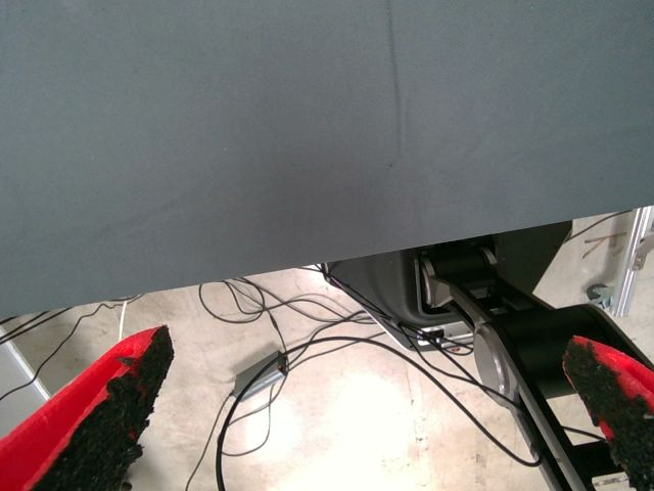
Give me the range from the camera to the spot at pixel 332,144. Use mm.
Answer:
About 269 millimetres.
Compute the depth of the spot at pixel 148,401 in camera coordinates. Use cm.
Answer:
About 8.3 centimetres.
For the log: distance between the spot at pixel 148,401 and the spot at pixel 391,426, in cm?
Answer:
About 197.5 centimetres.
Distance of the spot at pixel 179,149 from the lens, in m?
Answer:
About 0.261 metres.
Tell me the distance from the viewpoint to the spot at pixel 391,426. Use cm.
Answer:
About 186.6 centimetres.
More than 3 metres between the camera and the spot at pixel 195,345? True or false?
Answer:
False.
